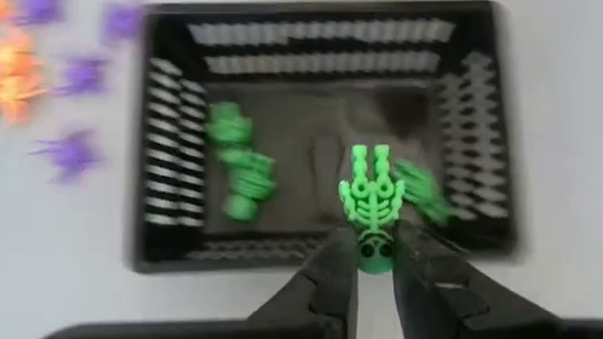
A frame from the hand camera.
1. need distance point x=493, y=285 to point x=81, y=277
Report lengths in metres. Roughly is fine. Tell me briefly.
That's roughly 0.21 m.
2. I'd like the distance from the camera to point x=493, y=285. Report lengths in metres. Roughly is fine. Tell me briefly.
Approximately 0.07 m.
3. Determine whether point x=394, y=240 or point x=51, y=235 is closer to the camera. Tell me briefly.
Point x=394, y=240, by the look of it.
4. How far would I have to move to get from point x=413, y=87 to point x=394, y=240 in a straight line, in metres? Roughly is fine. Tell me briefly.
Looks like 0.13 m.
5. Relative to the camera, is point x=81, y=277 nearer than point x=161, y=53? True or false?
False
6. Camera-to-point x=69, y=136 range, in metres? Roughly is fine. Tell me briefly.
About 0.22 m from the camera.
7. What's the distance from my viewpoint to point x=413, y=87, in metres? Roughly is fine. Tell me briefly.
Roughly 0.21 m from the viewpoint.
